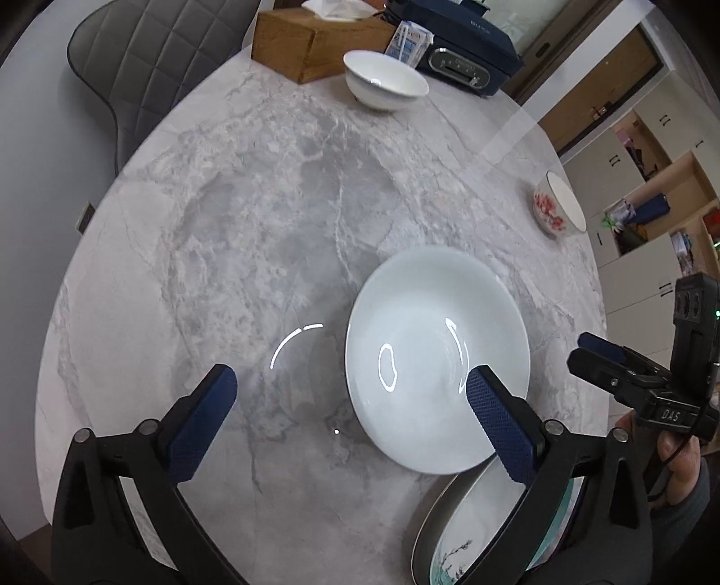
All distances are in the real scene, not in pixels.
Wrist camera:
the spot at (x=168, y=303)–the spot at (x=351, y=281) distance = 6 inches
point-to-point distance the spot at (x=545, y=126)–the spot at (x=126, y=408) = 138 inches
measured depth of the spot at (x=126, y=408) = 6 inches
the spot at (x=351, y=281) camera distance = 9 inches
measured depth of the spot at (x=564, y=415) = 10 inches
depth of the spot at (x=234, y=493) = 6 inches
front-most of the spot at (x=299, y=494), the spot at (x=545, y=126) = the spot at (x=299, y=494)
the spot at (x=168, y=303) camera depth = 7 inches
